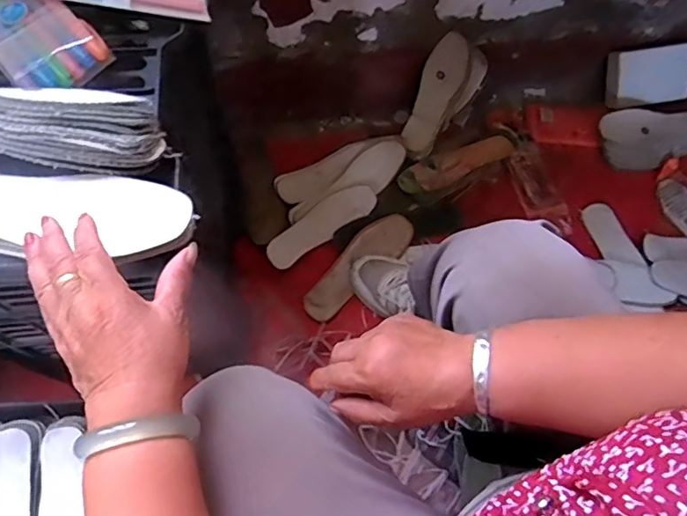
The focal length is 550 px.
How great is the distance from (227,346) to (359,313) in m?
0.22

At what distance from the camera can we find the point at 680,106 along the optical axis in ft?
3.49

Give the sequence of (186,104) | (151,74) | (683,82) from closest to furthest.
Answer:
(151,74) → (186,104) → (683,82)

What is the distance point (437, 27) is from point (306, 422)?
0.70 metres

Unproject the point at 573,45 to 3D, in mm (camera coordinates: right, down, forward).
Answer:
(422, -390, 1017)

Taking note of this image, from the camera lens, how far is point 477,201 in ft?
3.21

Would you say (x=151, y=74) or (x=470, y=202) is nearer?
(x=151, y=74)

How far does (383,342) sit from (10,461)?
1.740ft

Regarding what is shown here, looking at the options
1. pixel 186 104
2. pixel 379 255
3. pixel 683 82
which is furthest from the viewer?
pixel 683 82

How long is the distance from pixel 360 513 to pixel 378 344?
0.14 m

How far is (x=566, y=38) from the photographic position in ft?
3.28

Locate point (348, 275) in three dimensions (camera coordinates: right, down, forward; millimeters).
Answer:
(8, 28, 901)

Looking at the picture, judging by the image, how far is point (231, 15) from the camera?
2.600ft

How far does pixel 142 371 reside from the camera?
33.7 centimetres

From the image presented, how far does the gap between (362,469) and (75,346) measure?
246mm

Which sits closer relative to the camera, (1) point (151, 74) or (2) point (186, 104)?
(1) point (151, 74)

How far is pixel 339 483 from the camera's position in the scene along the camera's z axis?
425mm

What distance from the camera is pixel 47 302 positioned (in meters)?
0.36

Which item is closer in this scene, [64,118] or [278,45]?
[64,118]

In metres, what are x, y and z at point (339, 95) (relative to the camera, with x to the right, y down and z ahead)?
(-0.007, -0.294, 0.997)

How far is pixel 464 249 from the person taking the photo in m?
0.48

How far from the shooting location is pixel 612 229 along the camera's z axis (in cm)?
96.9

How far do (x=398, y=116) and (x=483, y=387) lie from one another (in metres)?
0.77
